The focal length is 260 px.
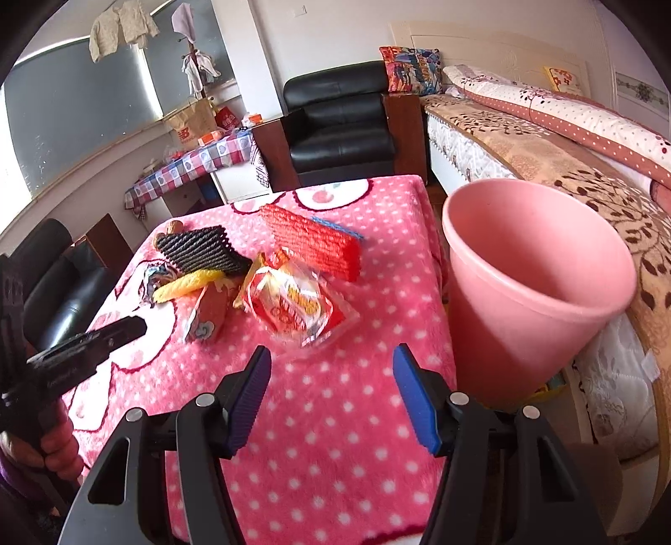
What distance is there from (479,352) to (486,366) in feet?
0.07

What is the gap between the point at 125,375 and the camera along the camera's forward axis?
0.676ft

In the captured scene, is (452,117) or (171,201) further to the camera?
(171,201)

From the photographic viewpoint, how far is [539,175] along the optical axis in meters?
0.33

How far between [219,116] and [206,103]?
19.3 centimetres

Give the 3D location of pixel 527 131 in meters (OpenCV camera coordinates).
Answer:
(0.539, -0.426, 0.467)

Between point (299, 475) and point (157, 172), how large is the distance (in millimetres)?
2029

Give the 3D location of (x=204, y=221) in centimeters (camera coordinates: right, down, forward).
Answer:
(-23.6, -11.5, 42.0)

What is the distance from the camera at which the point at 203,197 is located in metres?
2.04

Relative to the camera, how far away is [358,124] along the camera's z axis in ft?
4.43

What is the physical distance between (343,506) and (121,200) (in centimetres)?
234.0

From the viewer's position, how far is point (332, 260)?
200 millimetres

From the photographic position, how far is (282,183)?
1.42m

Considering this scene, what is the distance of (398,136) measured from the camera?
1143 millimetres

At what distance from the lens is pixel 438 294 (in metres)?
0.20

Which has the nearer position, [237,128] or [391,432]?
[391,432]

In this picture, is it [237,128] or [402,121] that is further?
[237,128]

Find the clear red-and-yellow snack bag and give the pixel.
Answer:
(293, 304)
